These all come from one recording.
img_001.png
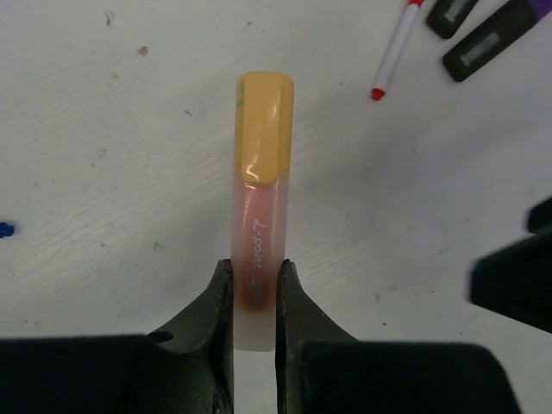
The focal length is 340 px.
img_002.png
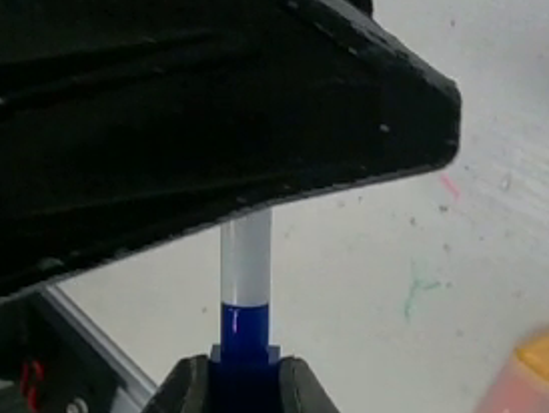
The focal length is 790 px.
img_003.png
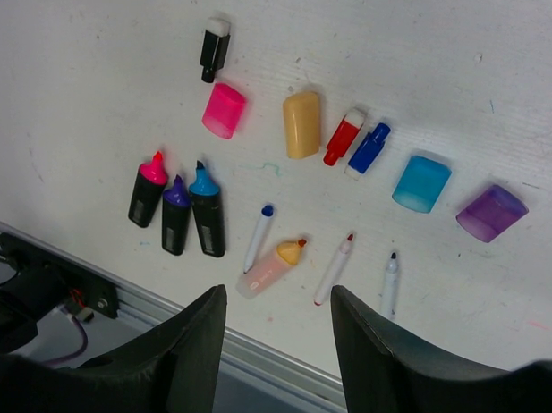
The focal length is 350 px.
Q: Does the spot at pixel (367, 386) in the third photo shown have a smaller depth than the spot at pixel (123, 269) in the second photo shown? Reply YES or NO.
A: YES
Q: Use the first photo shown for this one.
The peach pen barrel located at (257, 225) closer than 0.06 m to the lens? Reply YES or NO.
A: NO
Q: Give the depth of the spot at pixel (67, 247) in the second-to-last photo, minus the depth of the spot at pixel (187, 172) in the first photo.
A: -0.119 m
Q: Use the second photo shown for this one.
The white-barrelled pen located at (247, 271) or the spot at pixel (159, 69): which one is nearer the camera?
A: the spot at pixel (159, 69)
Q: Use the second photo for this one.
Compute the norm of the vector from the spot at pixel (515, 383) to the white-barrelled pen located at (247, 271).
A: approximately 0.201 m
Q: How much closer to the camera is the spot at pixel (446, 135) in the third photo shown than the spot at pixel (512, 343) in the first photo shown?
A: 0.058 m
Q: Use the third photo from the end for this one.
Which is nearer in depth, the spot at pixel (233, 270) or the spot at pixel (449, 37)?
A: the spot at pixel (233, 270)
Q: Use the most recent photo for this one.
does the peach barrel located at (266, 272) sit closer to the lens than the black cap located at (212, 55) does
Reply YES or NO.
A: NO
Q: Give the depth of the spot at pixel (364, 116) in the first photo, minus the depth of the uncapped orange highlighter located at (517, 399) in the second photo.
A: -0.063 m
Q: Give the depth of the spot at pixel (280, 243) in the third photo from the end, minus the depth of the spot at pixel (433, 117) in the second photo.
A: 0.032 m
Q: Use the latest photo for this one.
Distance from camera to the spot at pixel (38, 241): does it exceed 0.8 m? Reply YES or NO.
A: NO
